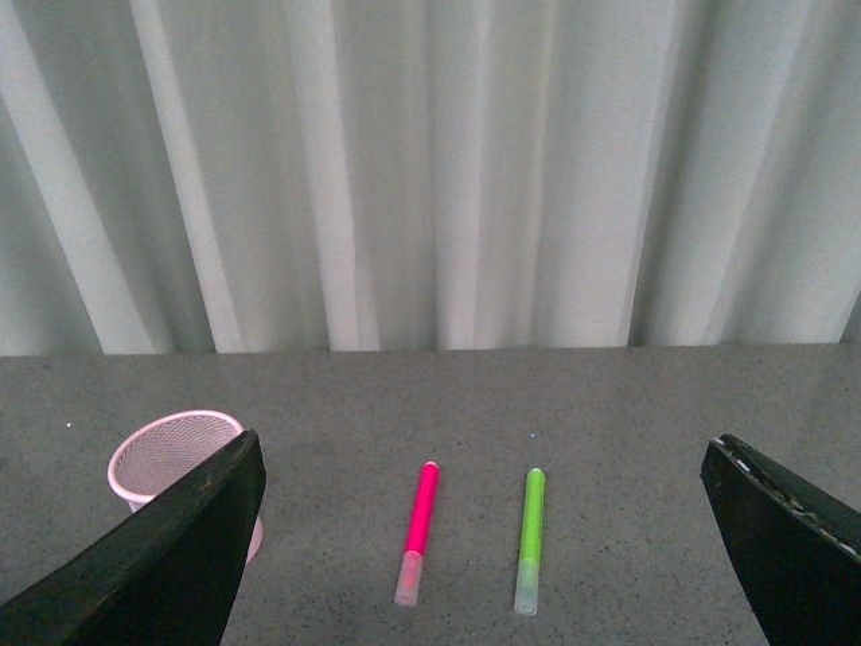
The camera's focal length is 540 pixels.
fingers to the pink pen @ (x=423, y=510) how far
a: 724 millimeters
b: 511 millimeters
c: 361 millimeters
d: 255 millimeters
Answer: c: 361 millimeters
